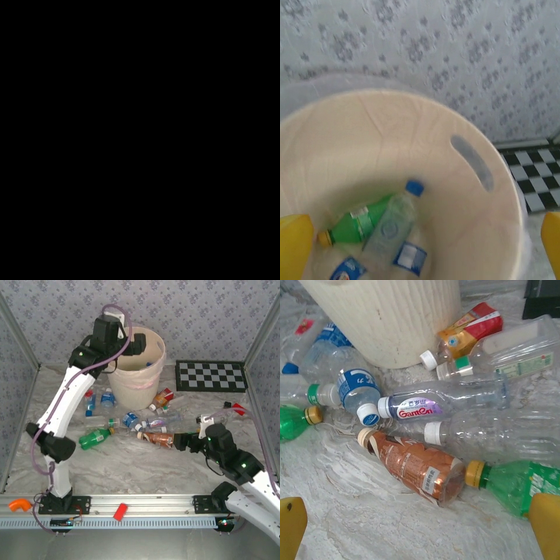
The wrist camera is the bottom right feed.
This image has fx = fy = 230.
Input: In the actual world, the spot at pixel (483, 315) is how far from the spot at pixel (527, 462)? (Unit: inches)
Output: 8.8
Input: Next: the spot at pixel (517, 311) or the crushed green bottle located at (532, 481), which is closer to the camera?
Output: crushed green bottle located at (532, 481)
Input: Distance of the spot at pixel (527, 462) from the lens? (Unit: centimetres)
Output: 23.1
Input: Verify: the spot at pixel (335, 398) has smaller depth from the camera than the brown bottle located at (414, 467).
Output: no
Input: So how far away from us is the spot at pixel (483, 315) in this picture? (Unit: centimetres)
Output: 33.6
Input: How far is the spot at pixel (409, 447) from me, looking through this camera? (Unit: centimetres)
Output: 27.3
